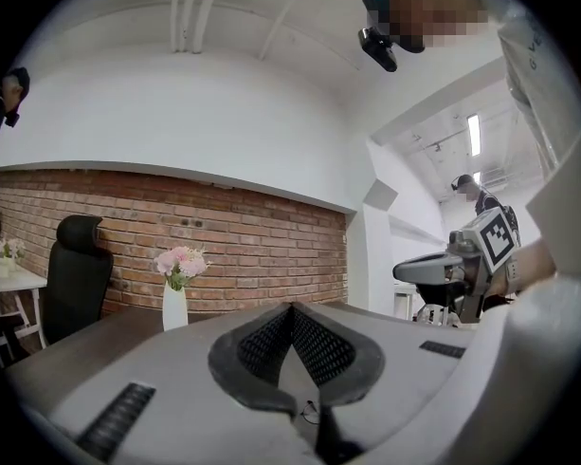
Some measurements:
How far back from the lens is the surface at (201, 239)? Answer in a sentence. It's about 68.2 cm away.
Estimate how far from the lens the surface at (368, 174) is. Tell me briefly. About 99.2 cm from the camera.
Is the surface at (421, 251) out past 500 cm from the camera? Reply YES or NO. NO
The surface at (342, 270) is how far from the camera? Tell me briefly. Looks like 109.2 cm.
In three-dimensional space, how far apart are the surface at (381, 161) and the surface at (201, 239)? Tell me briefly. Just about 149.0 cm.
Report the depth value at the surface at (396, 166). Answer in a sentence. Its depth is about 176.0 cm.
